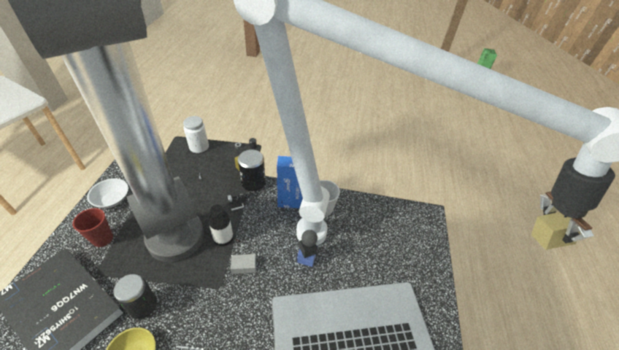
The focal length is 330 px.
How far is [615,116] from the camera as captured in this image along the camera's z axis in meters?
0.528

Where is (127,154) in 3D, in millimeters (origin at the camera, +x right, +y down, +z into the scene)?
(-306, -34, 560)

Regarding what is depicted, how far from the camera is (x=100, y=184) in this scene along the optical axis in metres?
0.956

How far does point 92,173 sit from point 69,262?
52.34 inches

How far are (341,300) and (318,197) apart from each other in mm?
247

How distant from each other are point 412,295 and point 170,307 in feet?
1.847

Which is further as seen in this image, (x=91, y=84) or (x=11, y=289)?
(x=11, y=289)

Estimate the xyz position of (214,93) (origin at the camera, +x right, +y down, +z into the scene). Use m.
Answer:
(-0.720, -0.615, 2.516)

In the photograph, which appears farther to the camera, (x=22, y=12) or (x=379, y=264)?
(x=379, y=264)

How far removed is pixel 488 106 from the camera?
102.18 inches

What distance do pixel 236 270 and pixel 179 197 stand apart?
8.89 inches

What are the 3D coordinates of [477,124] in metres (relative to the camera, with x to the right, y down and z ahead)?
(1.229, -0.370, 2.430)

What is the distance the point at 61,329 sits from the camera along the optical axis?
684mm

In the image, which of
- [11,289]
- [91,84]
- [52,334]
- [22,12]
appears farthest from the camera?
[11,289]

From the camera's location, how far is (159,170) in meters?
0.630

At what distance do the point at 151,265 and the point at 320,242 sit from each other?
425mm

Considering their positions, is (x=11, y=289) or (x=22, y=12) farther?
(x=11, y=289)

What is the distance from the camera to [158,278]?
802mm

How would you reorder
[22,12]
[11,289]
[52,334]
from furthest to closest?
[11,289]
[52,334]
[22,12]

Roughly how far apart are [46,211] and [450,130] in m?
2.497

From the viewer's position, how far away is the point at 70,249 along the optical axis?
0.842m

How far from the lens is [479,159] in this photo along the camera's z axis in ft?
7.112

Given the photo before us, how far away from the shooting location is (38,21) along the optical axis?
34.4 centimetres
